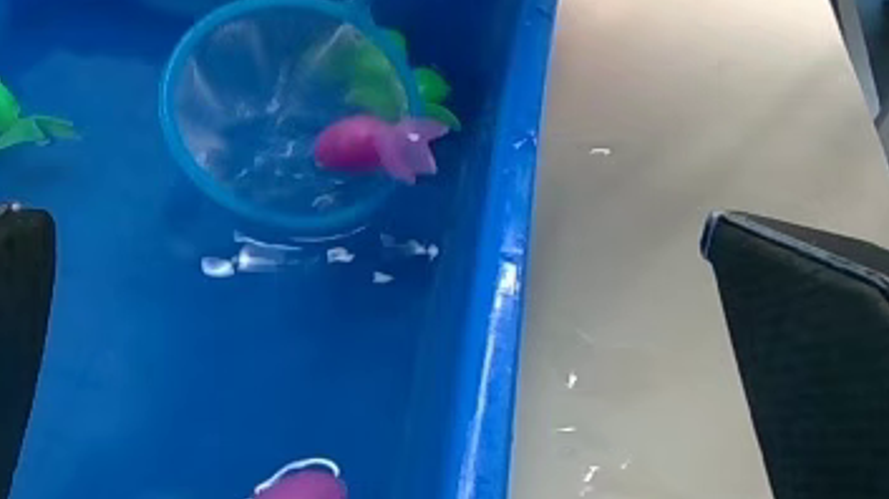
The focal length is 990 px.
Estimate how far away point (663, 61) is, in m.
0.42
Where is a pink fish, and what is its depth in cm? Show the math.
Pixel: (363, 142)
Endpoints: (316, 143), (431, 152)
Size in pixels = √((431 − 316)² + (152 − 143)²) = 115 px
Actual size ≈ 3.4 cm
Distance from the camera = focal length × actual size ÷ size in pixels = 990 × 3.4 ÷ 115 = 29.3 cm
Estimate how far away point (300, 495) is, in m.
0.21
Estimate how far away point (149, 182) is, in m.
0.29
